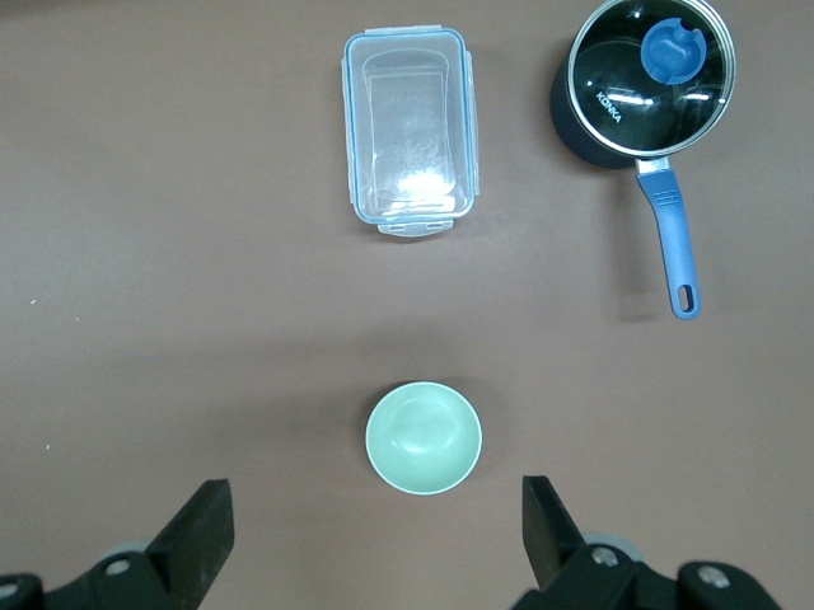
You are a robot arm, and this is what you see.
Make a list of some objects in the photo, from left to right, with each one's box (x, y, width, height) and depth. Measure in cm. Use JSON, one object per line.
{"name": "clear plastic food container", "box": [342, 25, 137, 213], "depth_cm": 54.4}
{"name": "mint green bowl", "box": [366, 381, 116, 115], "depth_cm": 61.4}
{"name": "glass pot lid", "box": [567, 0, 168, 158], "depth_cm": 50.9}

